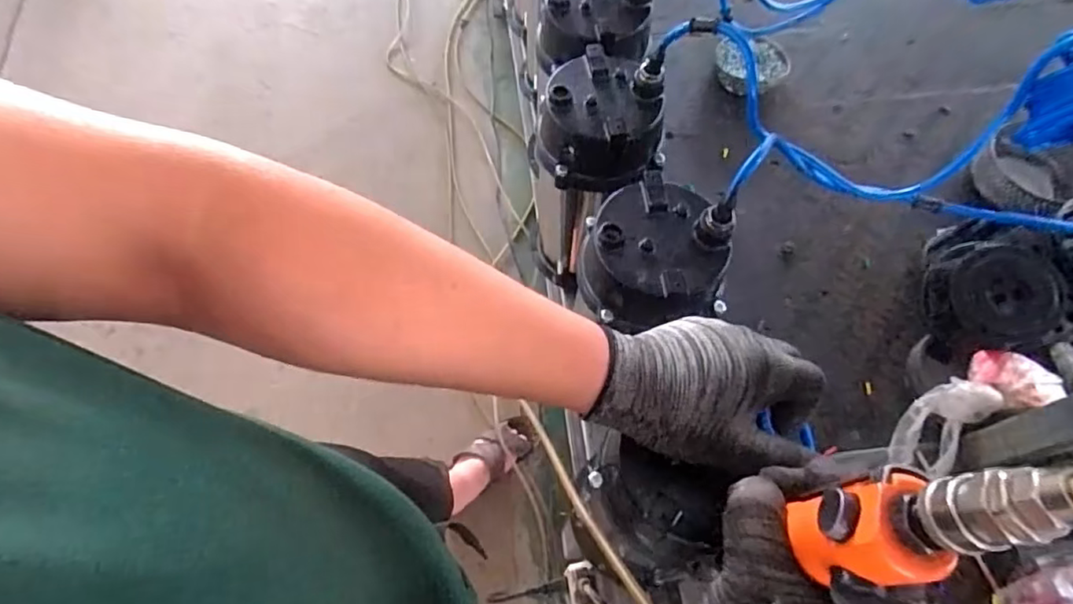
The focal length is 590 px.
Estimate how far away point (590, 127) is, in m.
0.529
